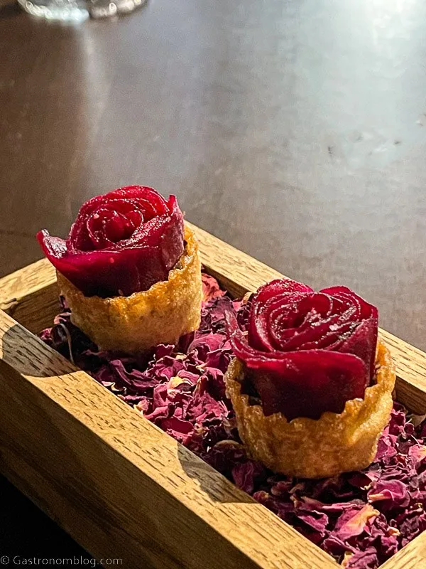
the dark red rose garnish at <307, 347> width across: 0.04 m.
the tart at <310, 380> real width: 0.04 m.
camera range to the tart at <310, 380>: 0.35 m.
